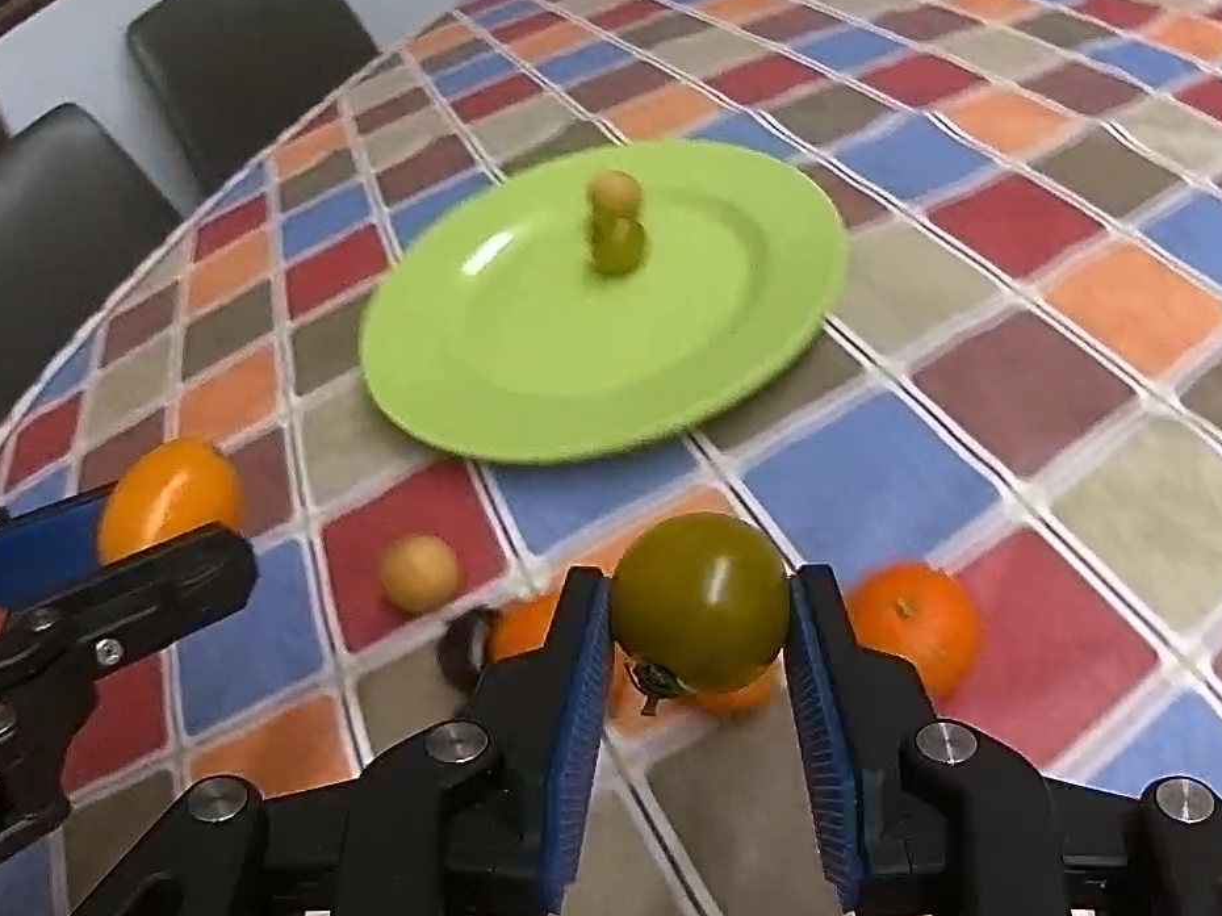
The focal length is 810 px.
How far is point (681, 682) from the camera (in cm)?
11.5
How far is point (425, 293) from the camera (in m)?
0.374
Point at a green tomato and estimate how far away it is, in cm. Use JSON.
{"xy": [699, 597], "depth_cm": 11.1}
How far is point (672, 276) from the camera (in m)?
0.363
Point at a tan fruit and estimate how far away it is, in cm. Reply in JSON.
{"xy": [421, 572], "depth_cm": 24.9}
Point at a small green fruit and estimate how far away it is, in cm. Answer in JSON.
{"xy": [615, 245], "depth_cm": 35.8}
